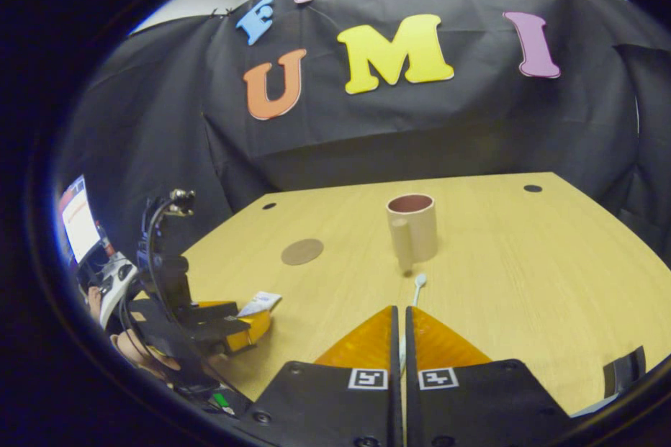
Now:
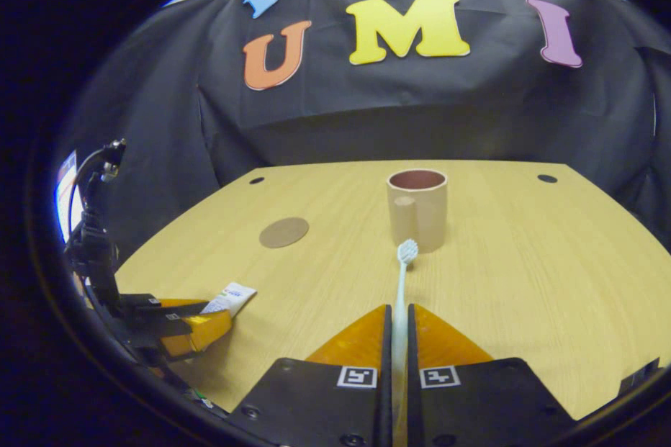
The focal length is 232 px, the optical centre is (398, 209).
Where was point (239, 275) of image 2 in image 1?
[268, 287]
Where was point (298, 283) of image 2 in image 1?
[319, 291]
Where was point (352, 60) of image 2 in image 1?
[348, 89]
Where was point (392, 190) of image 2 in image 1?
[390, 213]
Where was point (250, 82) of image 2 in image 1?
[254, 112]
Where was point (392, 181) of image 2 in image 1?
[390, 206]
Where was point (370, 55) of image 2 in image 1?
[364, 84]
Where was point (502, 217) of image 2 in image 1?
[487, 228]
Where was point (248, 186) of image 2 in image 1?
[262, 211]
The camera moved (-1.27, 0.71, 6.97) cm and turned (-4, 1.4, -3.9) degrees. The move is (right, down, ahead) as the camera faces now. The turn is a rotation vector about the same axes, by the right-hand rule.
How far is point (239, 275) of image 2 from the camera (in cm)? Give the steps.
Match in image 1: (268, 287)
Lens distortion: too large to triangulate
Estimated depth: about 26.7 cm
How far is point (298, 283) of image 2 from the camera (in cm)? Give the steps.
Match in image 1: (319, 291)
Lens distortion: too large to triangulate
Estimated depth: about 26.0 cm
